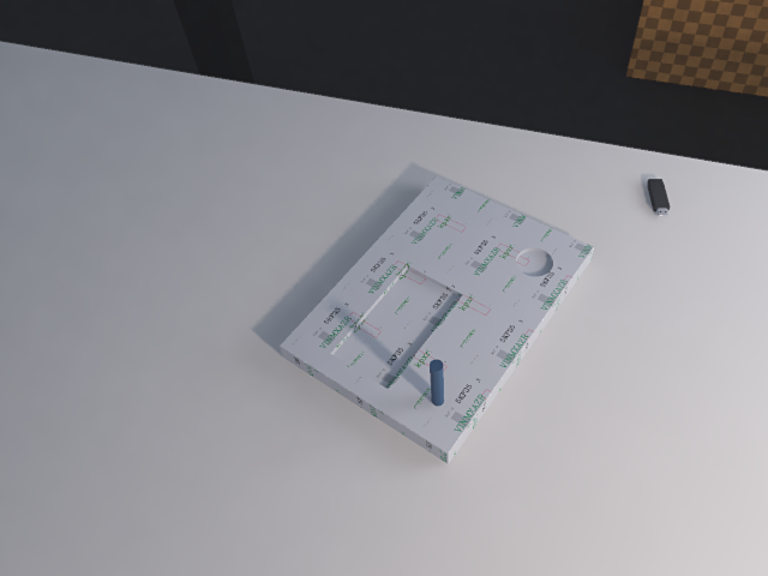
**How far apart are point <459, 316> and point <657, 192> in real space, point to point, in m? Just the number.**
0.20

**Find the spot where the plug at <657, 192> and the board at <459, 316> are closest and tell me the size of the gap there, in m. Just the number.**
0.07

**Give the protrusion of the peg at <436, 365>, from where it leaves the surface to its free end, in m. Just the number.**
0.05

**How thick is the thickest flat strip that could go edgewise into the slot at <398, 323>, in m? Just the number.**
0.05

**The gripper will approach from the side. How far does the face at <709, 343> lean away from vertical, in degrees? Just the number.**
90

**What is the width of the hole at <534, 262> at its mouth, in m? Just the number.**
0.03

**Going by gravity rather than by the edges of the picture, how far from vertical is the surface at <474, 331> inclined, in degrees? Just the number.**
90

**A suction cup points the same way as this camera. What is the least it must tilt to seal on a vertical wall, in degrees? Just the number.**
53

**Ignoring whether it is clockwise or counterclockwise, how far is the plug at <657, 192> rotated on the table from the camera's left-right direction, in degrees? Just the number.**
87

